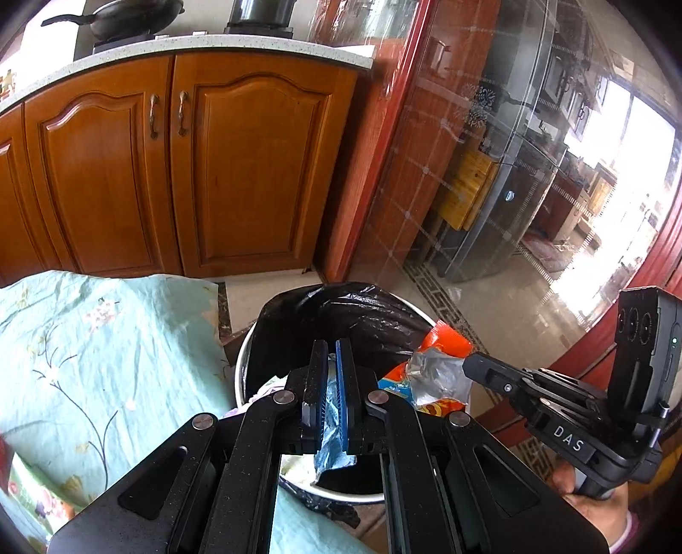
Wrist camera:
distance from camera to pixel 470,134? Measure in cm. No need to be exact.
36 cm or so.
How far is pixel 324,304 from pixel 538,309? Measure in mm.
roughly 312 mm
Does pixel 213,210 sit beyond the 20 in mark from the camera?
Yes.
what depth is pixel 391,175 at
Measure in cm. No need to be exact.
Close to 58 cm.
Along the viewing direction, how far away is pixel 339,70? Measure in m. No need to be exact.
Maybe 0.50 m.
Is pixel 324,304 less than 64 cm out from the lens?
Yes.
